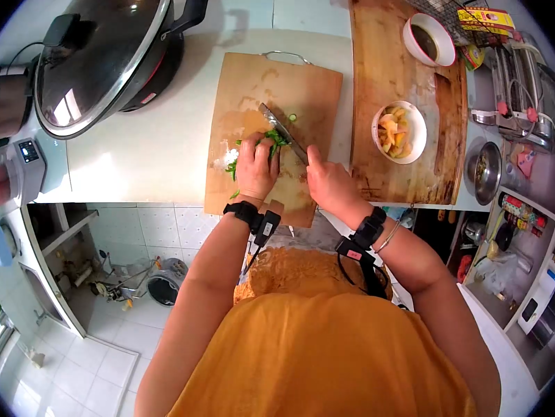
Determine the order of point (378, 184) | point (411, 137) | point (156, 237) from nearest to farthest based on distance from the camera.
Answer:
point (411, 137), point (378, 184), point (156, 237)

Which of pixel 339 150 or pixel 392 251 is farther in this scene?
pixel 339 150

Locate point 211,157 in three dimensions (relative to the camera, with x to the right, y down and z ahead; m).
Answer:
(-0.137, -0.107, 0.421)

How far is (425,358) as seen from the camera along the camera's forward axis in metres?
0.138

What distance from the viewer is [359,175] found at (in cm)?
45.1

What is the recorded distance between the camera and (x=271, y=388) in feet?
0.441

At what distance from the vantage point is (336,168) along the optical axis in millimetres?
329

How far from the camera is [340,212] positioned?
326mm

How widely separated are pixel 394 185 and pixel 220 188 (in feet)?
1.331

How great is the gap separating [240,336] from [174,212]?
1.205 m

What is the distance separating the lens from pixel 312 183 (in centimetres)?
34.9

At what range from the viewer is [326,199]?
0.336 metres

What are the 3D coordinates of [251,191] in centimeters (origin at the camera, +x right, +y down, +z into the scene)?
(-5.0, -3.3, 40.1)

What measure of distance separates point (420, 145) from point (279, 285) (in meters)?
0.407

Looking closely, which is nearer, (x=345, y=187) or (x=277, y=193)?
(x=345, y=187)

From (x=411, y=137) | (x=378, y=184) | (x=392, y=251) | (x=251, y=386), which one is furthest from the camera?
(x=378, y=184)

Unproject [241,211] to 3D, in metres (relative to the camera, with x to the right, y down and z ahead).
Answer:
(-0.065, 0.005, 0.381)

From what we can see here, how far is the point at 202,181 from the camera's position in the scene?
44.1 centimetres

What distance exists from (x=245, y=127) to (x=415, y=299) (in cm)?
44.4

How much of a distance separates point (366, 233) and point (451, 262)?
2.488 feet

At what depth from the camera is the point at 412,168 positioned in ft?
1.469

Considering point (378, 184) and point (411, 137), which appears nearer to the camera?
point (411, 137)

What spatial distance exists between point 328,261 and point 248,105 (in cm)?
34.5
